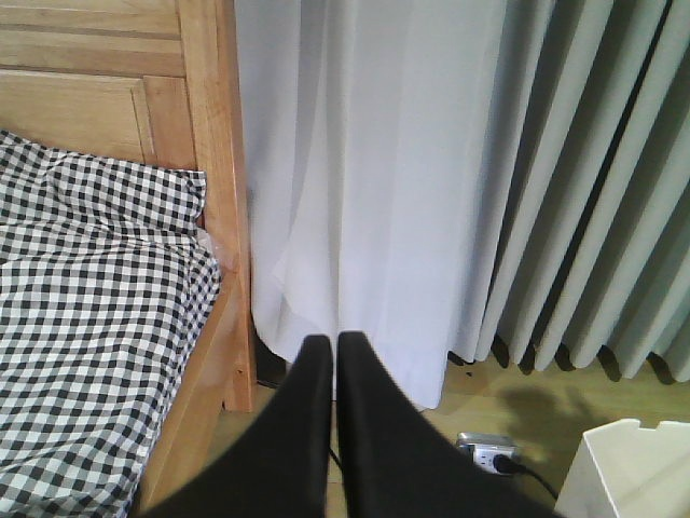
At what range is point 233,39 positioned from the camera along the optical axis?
2.603 ft

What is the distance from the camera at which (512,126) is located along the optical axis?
0.976 meters

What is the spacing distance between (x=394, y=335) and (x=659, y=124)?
64.7 centimetres

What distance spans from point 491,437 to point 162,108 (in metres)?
0.946

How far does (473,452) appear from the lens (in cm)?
113.2

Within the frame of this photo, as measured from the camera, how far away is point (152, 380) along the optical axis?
2.087 feet

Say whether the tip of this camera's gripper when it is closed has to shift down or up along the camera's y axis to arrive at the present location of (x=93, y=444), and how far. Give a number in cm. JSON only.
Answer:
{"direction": "down", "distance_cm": 18.4}

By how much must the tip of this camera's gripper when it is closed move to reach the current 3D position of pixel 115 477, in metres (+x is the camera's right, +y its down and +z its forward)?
(-0.217, 0.211, 0.416)

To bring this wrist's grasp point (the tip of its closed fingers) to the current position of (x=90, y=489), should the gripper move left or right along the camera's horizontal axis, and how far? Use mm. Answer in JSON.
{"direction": "left", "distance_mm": 236}

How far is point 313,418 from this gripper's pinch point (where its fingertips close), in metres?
0.038

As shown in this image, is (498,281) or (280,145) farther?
(498,281)

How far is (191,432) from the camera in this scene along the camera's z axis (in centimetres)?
76.2

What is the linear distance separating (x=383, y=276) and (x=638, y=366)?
725mm

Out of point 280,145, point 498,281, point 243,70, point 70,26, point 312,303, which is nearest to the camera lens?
point 70,26

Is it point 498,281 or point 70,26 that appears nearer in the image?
point 70,26

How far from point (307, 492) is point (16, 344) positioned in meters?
0.711

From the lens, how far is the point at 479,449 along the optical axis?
44.72 inches

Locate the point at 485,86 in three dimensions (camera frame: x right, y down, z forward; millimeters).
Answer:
(243, -239, 858)

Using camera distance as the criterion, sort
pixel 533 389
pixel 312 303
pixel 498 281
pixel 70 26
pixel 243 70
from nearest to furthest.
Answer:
pixel 70 26 → pixel 243 70 → pixel 312 303 → pixel 498 281 → pixel 533 389

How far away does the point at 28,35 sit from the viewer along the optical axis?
0.774m

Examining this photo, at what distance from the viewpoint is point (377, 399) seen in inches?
3.46

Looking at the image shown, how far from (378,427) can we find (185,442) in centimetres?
74.1

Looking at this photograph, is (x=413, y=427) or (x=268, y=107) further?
(x=268, y=107)

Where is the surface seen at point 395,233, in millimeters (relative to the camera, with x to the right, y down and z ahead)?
(115, -4, 998)

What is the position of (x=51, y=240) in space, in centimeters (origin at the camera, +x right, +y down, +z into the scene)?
(-39.6, 0.6, 75.3)

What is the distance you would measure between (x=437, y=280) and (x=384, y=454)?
38.44 inches

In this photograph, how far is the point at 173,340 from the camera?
2.256 ft
